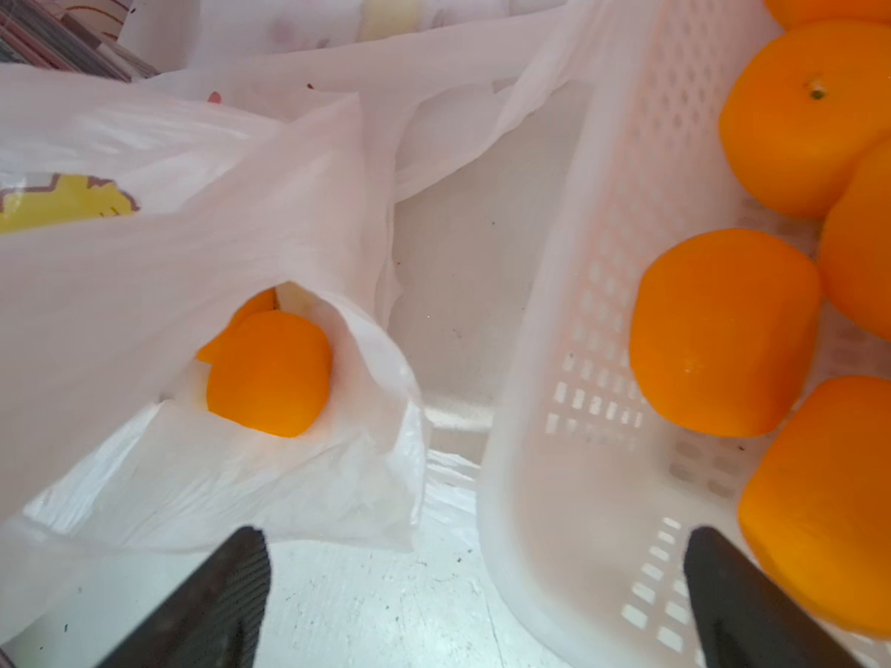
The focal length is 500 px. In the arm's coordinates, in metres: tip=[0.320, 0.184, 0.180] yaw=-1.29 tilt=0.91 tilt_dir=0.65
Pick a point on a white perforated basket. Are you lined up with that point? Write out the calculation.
White perforated basket: at (587, 366)
Going straight down, the gripper lands at: (593, 519)
Error right in the image ~ 0.004 m
Error up in the image ~ 0.050 m
Image right, in the arm's axes = (cos(yaw), sin(yaw)) = (cos(-1.29), sin(-1.29)) = (0.277, -0.961)
Image up, in the arm's axes = (-sin(yaw), cos(yaw)) = (0.961, 0.277)
Move = error right * image right + error up * image up = 0.004 * (0.277, -0.961) + 0.050 * (0.961, 0.277) = (0.049, 0.010) m
Goal = tip + move = (0.320, 0.184) + (0.049, 0.010) = (0.369, 0.194) m
Length of the move = sqrt(0.049**2 + 0.010**2) = 0.050 m
Lined up (within 0.02 m)? 0.050 >= 0.02, so no
